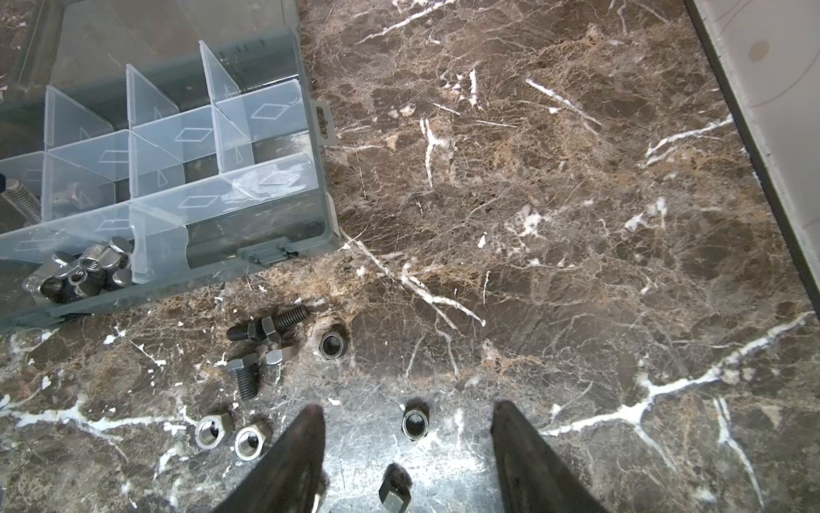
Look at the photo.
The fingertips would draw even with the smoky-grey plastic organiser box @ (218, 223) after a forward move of 199 mm.
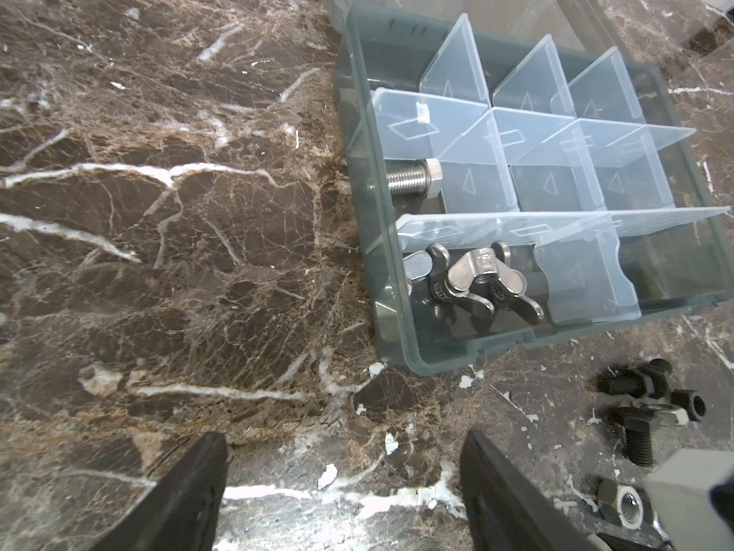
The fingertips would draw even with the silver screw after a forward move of 142 mm.
